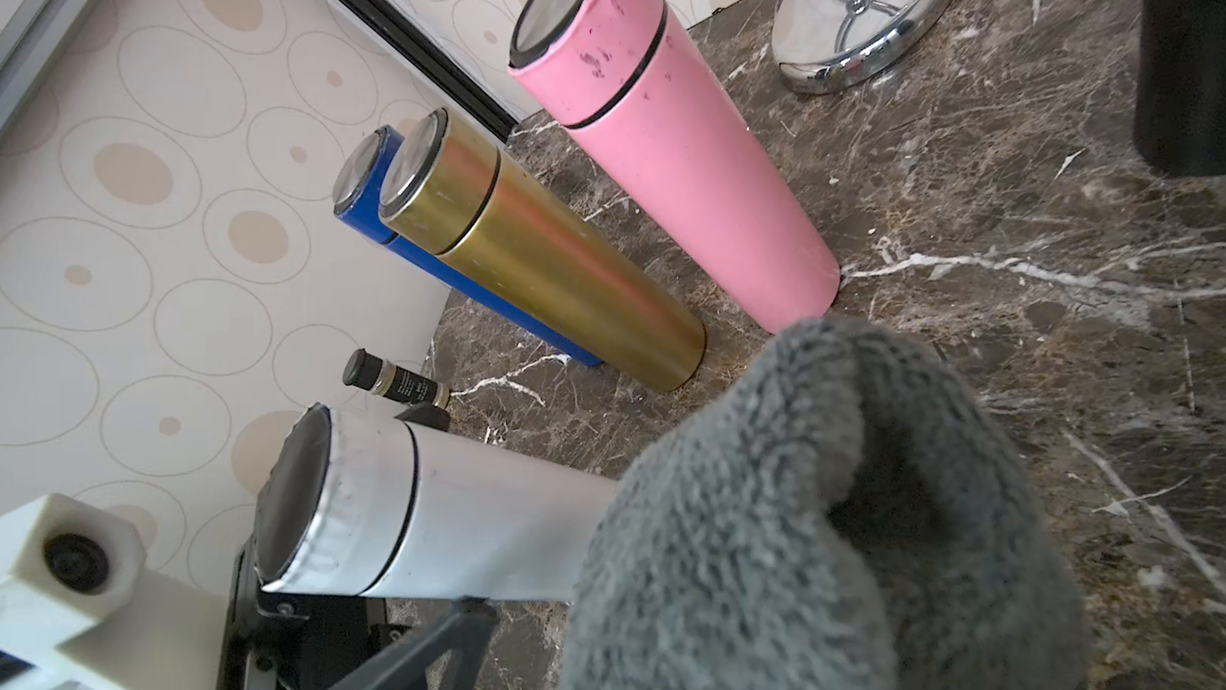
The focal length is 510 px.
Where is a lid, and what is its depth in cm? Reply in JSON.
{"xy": [447, 161], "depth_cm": 23.4}
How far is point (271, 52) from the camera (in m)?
0.618
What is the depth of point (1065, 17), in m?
0.300
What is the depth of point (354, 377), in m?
0.552
